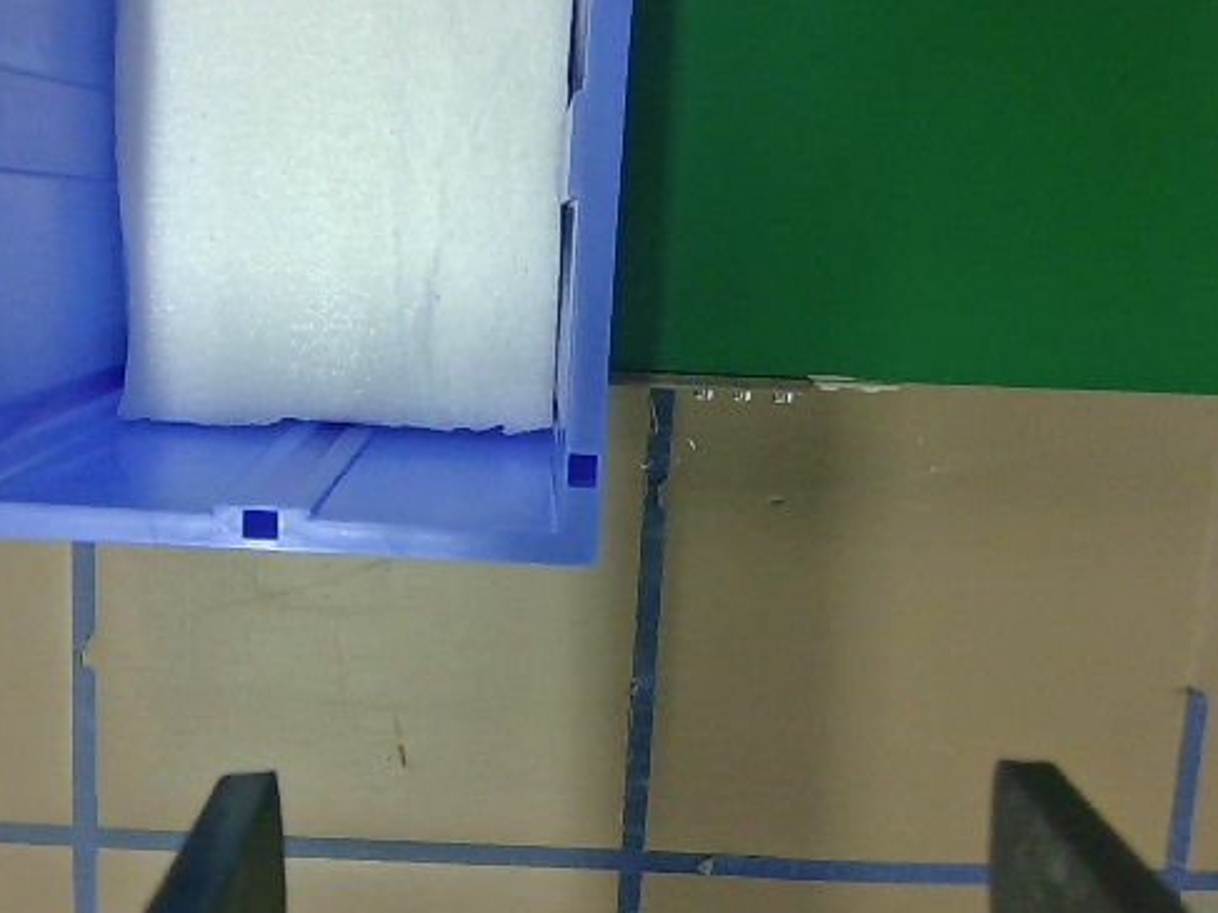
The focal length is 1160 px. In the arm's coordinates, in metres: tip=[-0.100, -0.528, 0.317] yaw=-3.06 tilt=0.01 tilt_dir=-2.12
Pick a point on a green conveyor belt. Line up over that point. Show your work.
Green conveyor belt: at (921, 163)
Going straight down, the gripper lands at: (578, 509)
Gap right in the image ≈ 0.121 m
Gap up in the image ≈ 0.103 m
Image right, in the arm's axes = (cos(yaw), sin(yaw)) = (cos(-3.06), sin(-3.06)) = (-0.997, -0.082)
Image up, in the arm's axes = (-sin(yaw), cos(yaw)) = (0.082, -0.997)
Move = gap right × image right + gap up × image up = 0.121 × (-0.997, -0.082) + 0.103 × (0.082, -0.997) = (-0.112, -0.113) m
Goal = tip + move = (-0.100, -0.528) + (-0.112, -0.113) = (-0.212, -0.641) m
Distance to move = √((-0.112)² + (-0.113)²) = 0.159 m
Lined up before the move (within 0.02 m)? 0.159 ≥ 0.02, so no
